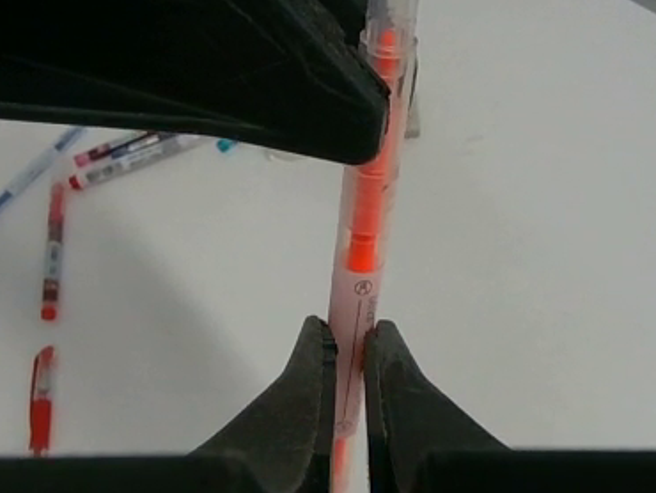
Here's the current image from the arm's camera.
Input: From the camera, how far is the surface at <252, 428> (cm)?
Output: 8.9 centimeters
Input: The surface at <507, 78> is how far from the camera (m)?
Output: 0.551 meters
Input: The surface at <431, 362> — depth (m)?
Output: 0.426 meters
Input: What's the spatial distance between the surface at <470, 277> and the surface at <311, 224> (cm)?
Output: 11.7 centimeters
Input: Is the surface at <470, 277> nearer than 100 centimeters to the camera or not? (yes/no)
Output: yes
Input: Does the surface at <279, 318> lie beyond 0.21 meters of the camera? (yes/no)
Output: yes
